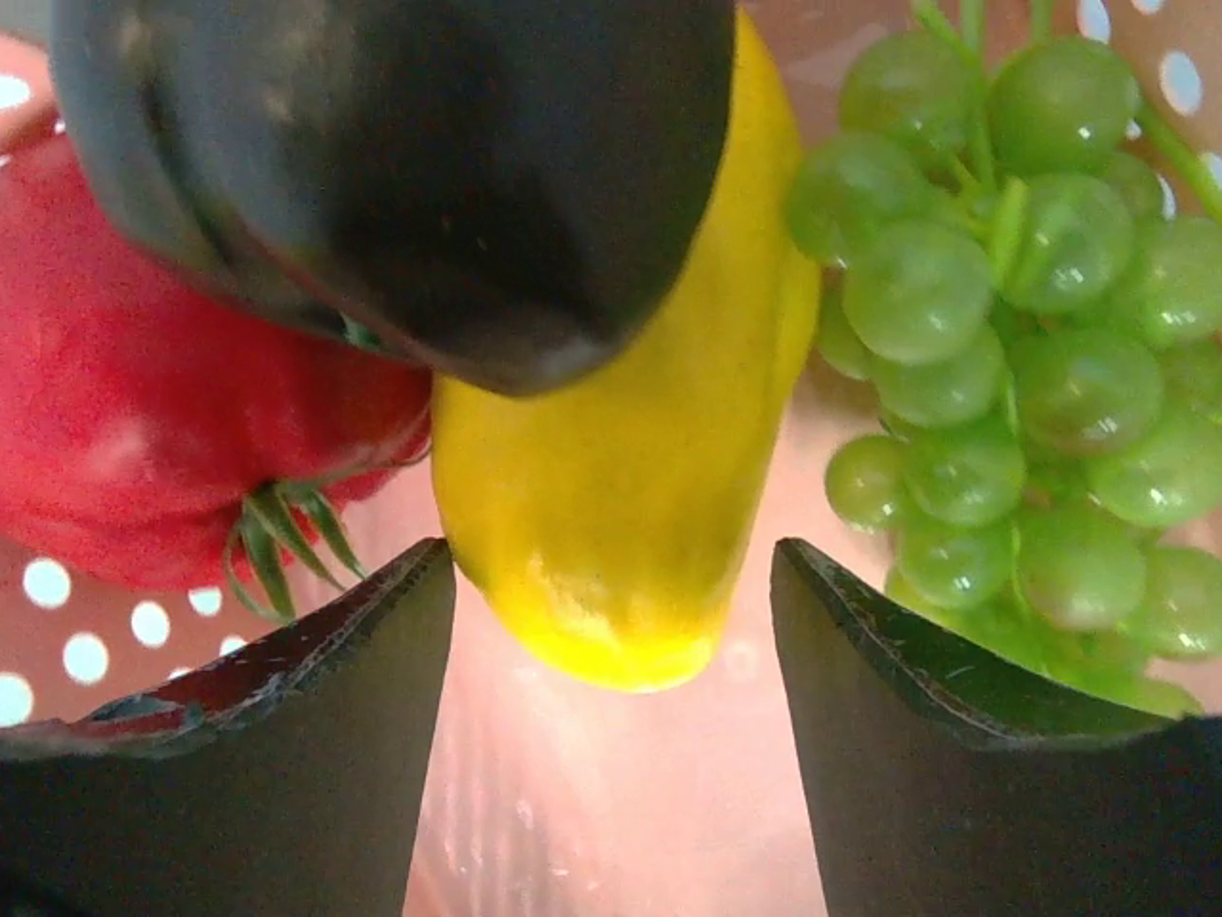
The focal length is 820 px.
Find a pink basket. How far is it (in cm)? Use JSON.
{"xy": [611, 803], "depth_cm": 18.9}
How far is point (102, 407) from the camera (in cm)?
11.6
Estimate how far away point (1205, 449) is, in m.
0.118
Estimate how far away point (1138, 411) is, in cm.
11.4
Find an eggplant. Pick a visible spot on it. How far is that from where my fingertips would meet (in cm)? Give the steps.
Where the fingertips would meet: at (612, 556), depth ≈ 14.9 cm
Eggplant: at (415, 170), depth ≈ 7.0 cm
Forward = object depth − fingertip depth = 7.0 − 14.9 = -7.9 cm
Right of the fingertips ≈ -1.7 cm
Down from the fingertips ≈ -4.2 cm
Straight-line distance = √(forward² + right² + down²) = √((-7.9)² + (-1.7)² + (-4.2)²) = 9.1 cm
